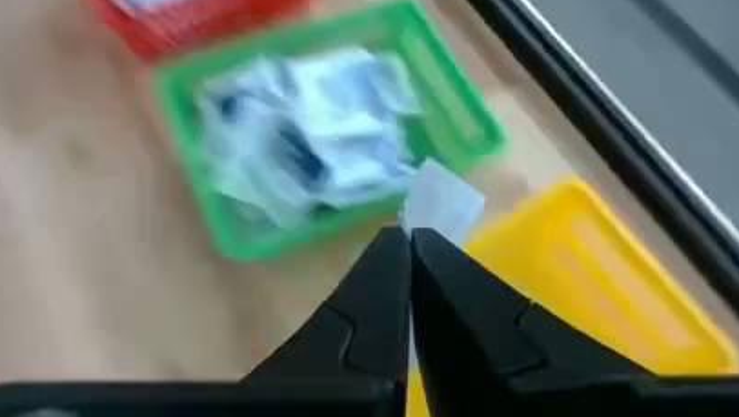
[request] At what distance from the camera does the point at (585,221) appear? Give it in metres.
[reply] 0.302
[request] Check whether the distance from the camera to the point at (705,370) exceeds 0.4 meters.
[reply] no
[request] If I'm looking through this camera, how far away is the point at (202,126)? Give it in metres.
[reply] 0.305
